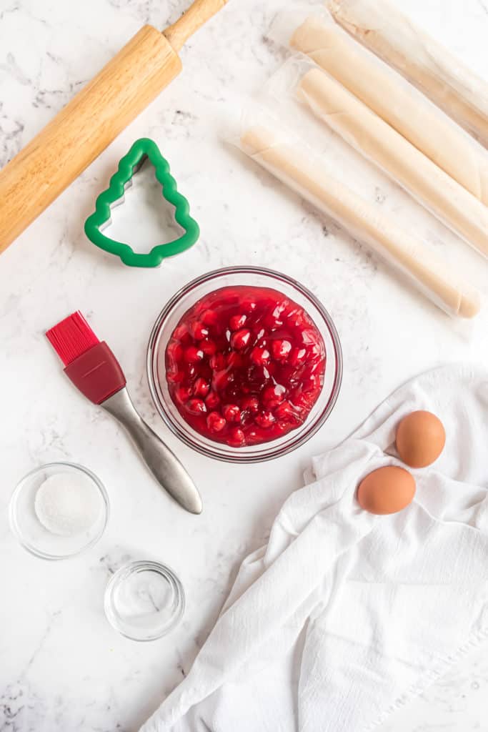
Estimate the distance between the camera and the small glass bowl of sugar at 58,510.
0.976 m.
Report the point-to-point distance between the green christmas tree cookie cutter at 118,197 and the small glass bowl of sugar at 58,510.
0.285 m.
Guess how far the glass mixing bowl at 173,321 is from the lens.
0.978 m.
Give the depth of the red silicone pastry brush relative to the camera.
0.971 m.
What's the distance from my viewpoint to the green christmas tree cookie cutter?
0.961 m.
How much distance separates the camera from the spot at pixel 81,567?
0.975 m.
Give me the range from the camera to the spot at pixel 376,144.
0.979 m.
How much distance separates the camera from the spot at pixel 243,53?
1.003 m.
